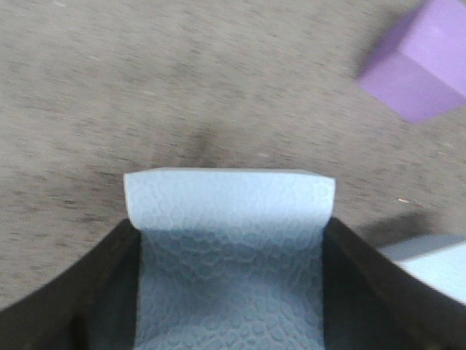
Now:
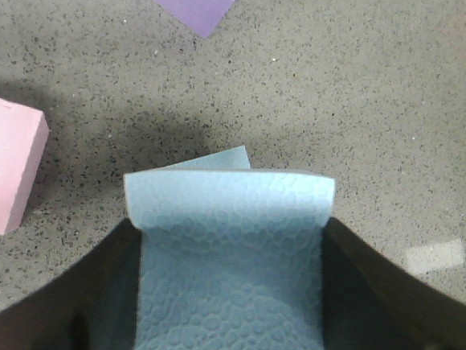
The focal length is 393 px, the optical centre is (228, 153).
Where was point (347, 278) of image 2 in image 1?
on the gripper
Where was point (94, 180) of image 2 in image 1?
hidden
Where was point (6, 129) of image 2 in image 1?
hidden
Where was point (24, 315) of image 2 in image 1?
on the gripper
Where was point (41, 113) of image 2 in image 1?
hidden
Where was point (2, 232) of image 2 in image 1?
hidden
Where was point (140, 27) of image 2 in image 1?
[359, 119]
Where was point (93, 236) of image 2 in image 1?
hidden
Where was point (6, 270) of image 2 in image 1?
hidden
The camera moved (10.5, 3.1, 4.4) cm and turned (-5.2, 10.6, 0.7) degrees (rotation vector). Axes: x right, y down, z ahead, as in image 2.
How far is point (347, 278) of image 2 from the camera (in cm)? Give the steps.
Match in image 1: it moves with the camera, so can't triangulate
Depth by eye ≈ 9.2 cm
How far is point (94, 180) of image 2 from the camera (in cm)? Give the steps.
Match in image 1: hidden, so can't triangulate
Depth by eye ≈ 25.0 cm
